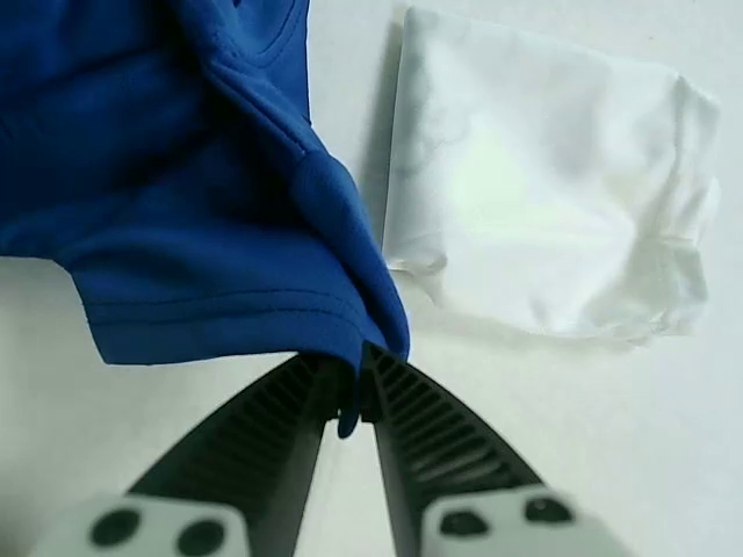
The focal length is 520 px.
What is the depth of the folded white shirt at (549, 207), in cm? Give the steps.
Actual span ≈ 13.2 cm
Edge pixels: (534, 333), (569, 45)
Span in the image = sqrt((569 - 534)^2 + (333 - 45)^2) = 290 px
Depth = focal length * actual span / span in the image = 520 * 13.2 / 290 = 23.7 cm
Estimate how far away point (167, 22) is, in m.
0.18
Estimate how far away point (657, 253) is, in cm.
24.6
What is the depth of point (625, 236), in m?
0.25
